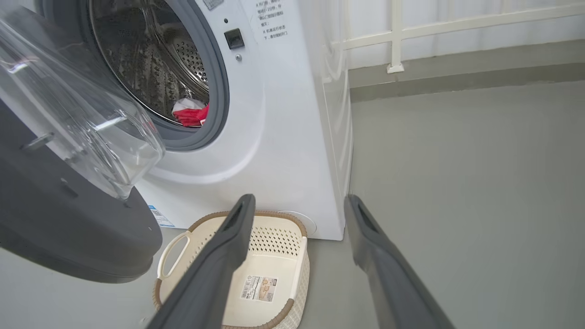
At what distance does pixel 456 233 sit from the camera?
468 mm

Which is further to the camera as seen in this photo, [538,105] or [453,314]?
[538,105]

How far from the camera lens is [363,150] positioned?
74.6 centimetres

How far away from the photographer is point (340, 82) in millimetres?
466

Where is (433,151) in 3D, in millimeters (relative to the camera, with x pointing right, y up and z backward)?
(425, 40, -662)

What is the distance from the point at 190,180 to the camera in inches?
19.16

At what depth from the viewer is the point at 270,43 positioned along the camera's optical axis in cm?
25.4

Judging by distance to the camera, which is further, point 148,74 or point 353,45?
point 353,45

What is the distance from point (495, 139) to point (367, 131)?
1.223ft

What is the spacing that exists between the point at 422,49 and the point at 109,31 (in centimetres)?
115.9

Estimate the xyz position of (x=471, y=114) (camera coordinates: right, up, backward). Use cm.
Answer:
(61.7, 17.5, -74.5)

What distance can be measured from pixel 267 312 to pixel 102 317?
0.44 meters

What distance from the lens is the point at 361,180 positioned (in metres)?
0.65

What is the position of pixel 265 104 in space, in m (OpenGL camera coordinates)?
(-0.037, 0.085, -0.315)

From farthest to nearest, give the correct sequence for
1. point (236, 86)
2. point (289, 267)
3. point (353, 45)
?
point (353, 45) → point (289, 267) → point (236, 86)

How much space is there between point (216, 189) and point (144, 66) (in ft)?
1.25

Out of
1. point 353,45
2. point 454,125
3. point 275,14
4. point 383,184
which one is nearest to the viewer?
point 275,14

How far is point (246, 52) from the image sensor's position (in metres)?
0.28

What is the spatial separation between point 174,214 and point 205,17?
517 millimetres

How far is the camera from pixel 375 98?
973 millimetres

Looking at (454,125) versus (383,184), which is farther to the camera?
(454,125)

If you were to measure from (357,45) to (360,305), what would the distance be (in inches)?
37.77

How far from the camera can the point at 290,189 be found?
0.42 meters
